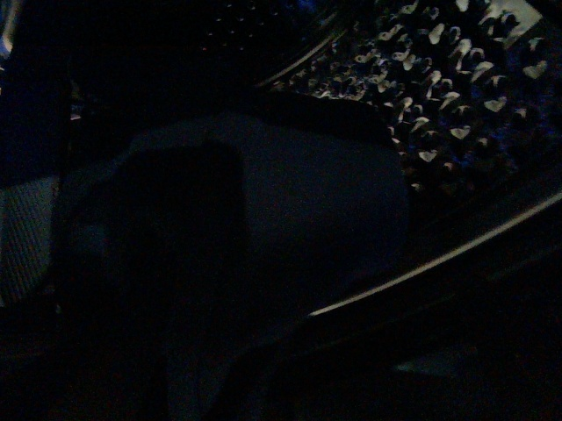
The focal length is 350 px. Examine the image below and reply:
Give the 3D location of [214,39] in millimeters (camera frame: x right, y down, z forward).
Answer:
(-80, -217, 426)

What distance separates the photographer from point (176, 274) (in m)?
0.095

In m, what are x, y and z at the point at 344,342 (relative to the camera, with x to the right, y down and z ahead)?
(0.035, 0.068, 0.189)

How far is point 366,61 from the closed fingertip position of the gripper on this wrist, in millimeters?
325

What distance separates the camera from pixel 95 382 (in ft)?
0.210

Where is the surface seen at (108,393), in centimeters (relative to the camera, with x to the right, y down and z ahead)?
(-3.4, 3.5, 6.8)

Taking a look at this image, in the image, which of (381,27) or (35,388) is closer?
(35,388)

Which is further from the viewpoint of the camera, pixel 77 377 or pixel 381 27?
pixel 381 27

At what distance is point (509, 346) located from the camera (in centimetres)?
8.0

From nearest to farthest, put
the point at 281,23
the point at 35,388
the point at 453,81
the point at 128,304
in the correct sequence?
1. the point at 35,388
2. the point at 128,304
3. the point at 453,81
4. the point at 281,23

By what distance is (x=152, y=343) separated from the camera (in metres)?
0.084

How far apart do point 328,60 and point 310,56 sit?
3.2cm

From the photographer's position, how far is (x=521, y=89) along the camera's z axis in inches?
9.20

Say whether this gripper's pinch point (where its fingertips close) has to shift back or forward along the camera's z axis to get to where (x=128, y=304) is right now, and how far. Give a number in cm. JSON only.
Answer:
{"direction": "back", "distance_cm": 2.4}

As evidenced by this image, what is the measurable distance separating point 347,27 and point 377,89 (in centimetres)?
10.4

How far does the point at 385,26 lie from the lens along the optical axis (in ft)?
1.135

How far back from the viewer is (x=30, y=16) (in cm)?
30.8

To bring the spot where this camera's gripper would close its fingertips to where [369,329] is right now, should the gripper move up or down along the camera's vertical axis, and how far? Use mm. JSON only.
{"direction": "down", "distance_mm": 42}

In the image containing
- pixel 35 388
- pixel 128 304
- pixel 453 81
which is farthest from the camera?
pixel 453 81

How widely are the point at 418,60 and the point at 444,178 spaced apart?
0.387 feet

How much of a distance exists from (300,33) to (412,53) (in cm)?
16.7

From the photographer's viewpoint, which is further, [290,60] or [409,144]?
[290,60]

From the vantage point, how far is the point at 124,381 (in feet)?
0.242

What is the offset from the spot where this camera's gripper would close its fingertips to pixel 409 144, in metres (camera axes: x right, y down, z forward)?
(0.099, -0.079, 0.192)

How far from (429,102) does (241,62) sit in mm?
252

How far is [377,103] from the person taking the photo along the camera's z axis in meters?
0.341

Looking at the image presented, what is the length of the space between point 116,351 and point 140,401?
2.0 cm
